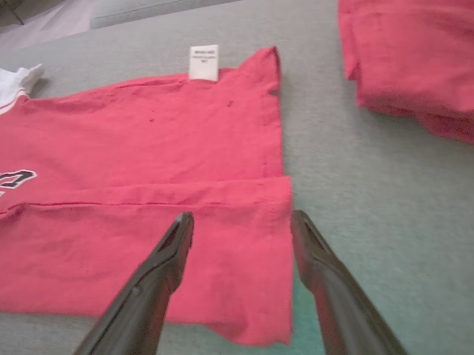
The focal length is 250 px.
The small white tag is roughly 28 mm across.
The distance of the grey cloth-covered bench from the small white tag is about 202 mm.
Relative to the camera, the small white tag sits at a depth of 229 mm.
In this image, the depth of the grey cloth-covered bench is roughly 149 mm.
